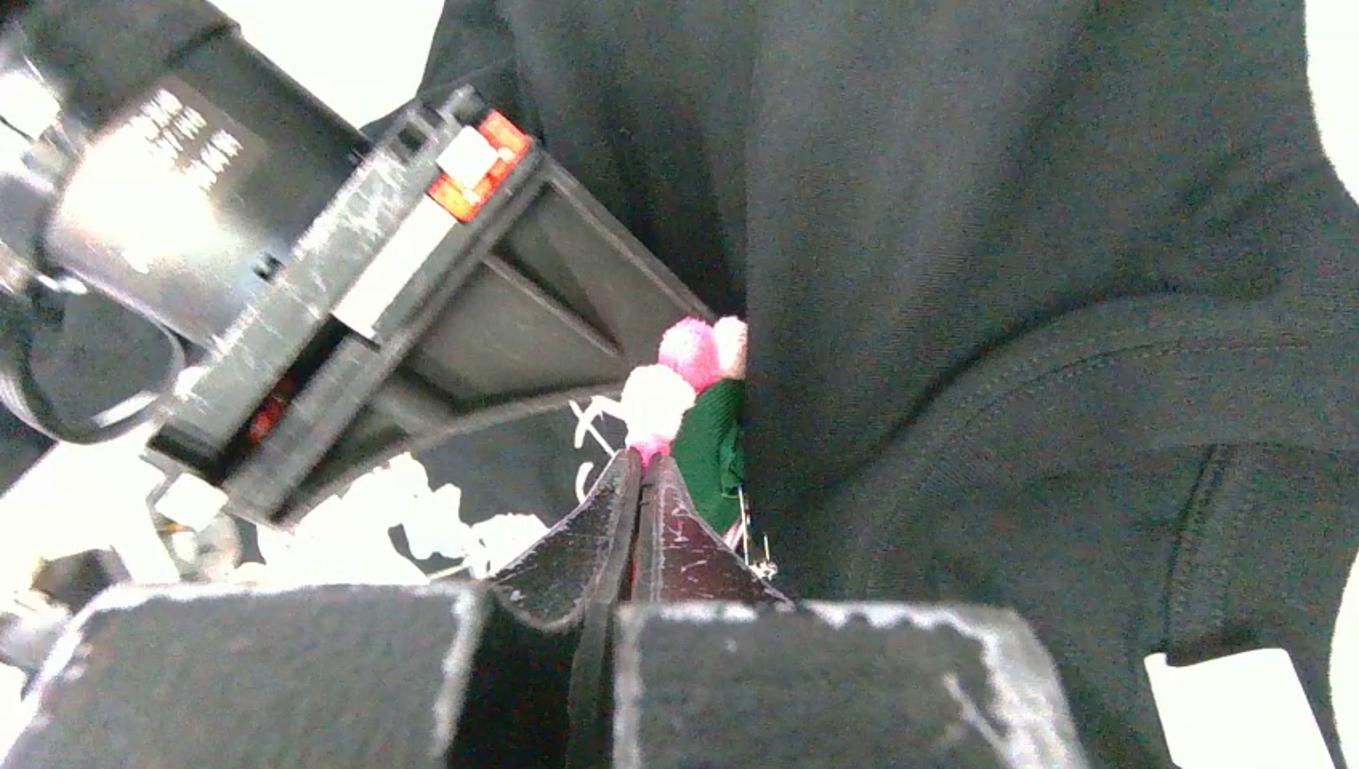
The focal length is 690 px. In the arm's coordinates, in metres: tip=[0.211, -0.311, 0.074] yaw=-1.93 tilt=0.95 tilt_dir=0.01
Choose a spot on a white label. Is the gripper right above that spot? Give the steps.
White label: at (1238, 721)
Going straight down, the gripper lands at: (698, 457)
Offset right in the image: about 0.116 m
Offset up in the image: about -0.056 m
Image right, in the arm's axes = (cos(yaw), sin(yaw)) = (cos(-1.93), sin(-1.93)) = (-0.352, -0.936)
Image up, in the arm's axes = (-sin(yaw), cos(yaw)) = (0.936, -0.352)
Move = offset right * image right + offset up * image up = 0.116 * (-0.352, -0.936) + (-0.056) * (0.936, -0.352) = (-0.093, -0.089) m
Target = tip + move = (0.211, -0.311) + (-0.093, -0.089) = (0.118, -0.400) m
Length of the move = sqrt((-0.093)^2 + (-0.089)^2) = 0.129 m
Lined up (within 0.02 m)? 0.129 >= 0.02, so no
